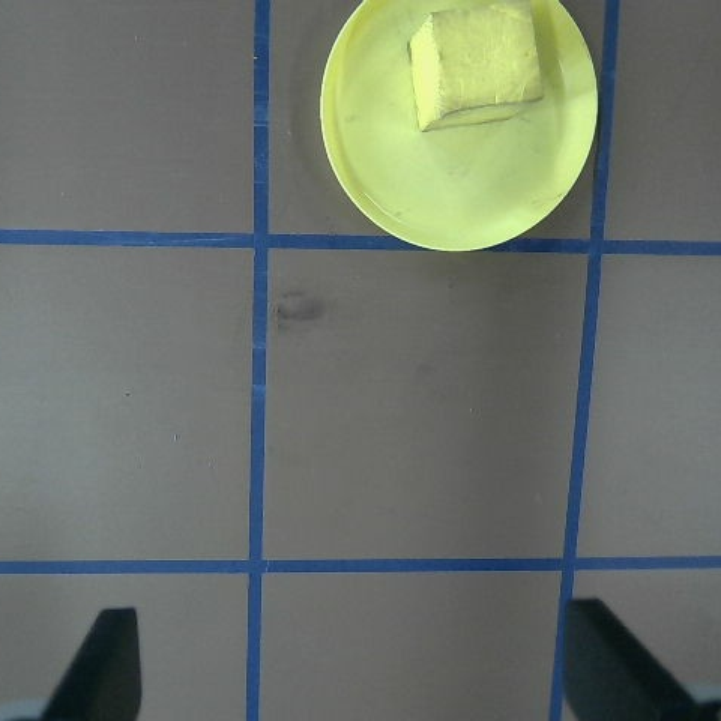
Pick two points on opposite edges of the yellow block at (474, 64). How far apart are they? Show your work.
Actual size ≈ 8.0 cm
Endpoints: (411, 74), (538, 55)
Apparent size = √((538 - 411)² + (74 - 55)²) = 128 px
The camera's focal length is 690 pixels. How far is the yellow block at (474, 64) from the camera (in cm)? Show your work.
Distance = focal length · actual size / apparent size = 690 · 8.0 / 128 = 43.1 cm
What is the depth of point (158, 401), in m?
0.498
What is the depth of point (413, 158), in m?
0.477
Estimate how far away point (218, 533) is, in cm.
51.6
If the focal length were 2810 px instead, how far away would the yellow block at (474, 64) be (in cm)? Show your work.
Distance = focal length · actual size / apparent size = 2810 · 8.0 / 128 = 175.6 cm
